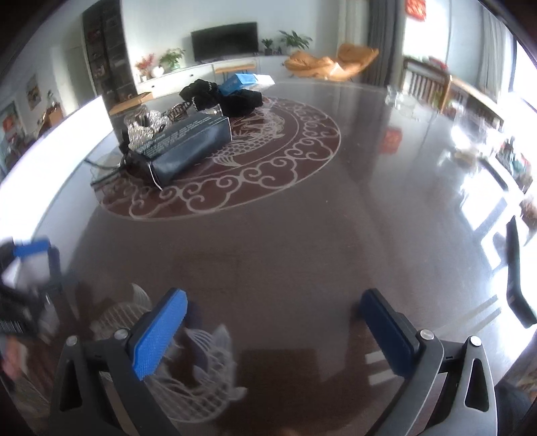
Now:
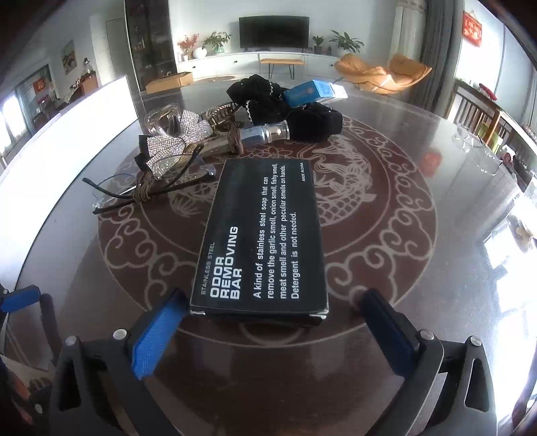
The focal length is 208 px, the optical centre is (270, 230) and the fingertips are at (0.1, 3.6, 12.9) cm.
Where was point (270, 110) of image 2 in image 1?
[209, 100]
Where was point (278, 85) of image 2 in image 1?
[215, 84]
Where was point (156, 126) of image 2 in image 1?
[132, 122]
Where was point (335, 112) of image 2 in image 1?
[255, 92]
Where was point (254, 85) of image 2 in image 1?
[198, 86]
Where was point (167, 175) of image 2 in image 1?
[145, 151]
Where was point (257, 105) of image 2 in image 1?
[199, 98]
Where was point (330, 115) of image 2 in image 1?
[251, 94]
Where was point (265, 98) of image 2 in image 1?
[205, 93]
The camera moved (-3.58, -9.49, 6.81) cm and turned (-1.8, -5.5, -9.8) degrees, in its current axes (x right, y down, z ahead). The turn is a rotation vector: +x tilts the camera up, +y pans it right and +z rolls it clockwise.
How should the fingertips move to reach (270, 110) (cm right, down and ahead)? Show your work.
Match in image 1: (209, 100)
Lens distortion: too large to triangulate
Estimated depth: about 19.7 cm
Right of the camera: about -0.1 cm
Down from the camera: about -12.9 cm
Offset = (right, down, depth) - fingertips = (-0.1, -12.9, 19.7) - (0.1, 3.6, 12.9) = (-0.2, -16.5, 6.8) cm
If I closed now, would that point be between the fingertips? no
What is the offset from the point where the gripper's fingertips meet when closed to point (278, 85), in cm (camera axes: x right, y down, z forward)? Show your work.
Match in image 1: (215, 84)
Lens distortion: too large to triangulate
Estimated depth: about 22.7 cm
Right of the camera: about 1.0 cm
Down from the camera: about -19.2 cm
Offset = (right, down, depth) - fingertips = (1.0, -19.2, 22.7) - (0.1, 3.6, 12.9) = (0.9, -22.8, 9.8) cm
If I closed now, would that point be between the fingertips? no
